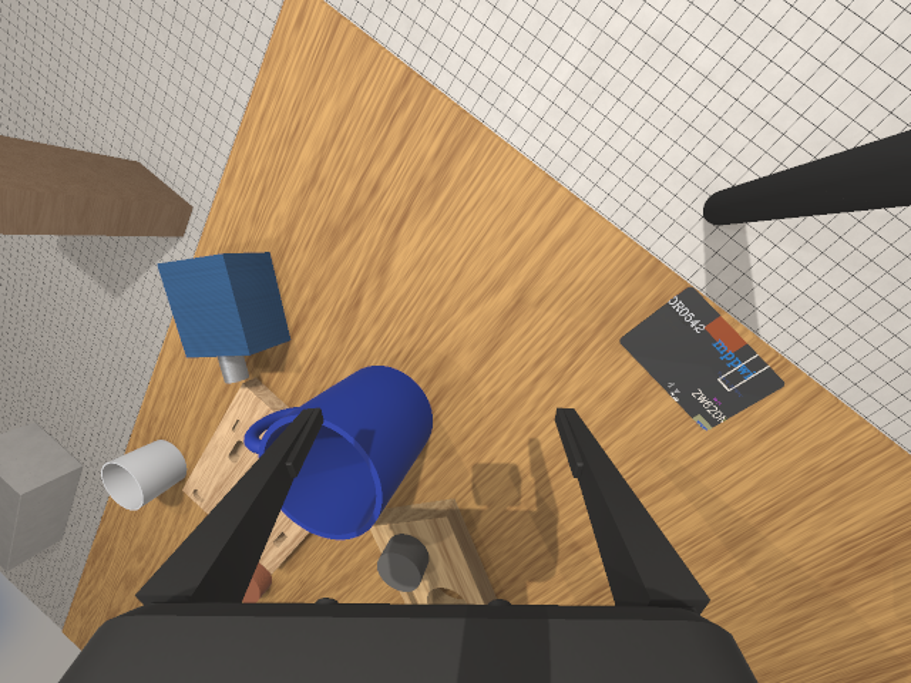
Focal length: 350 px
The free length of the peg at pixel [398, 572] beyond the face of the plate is 2 cm.
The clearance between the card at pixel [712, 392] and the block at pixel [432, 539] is 19 cm.
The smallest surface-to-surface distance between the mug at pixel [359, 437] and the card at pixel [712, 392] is 15 cm.
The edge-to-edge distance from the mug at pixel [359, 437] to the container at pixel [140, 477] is 20 cm.
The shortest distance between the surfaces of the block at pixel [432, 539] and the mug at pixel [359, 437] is 5 cm.
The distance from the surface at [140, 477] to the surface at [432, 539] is 31 cm.
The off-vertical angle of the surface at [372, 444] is 0°.
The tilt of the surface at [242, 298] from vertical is 1°.
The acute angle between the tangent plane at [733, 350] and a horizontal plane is 0°.
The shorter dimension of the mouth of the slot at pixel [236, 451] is 1 cm.
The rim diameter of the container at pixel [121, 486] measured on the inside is 6 cm.
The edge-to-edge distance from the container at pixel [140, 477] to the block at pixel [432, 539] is 25 cm.
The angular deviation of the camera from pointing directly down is 22°.
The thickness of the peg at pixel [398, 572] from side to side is 4 cm.
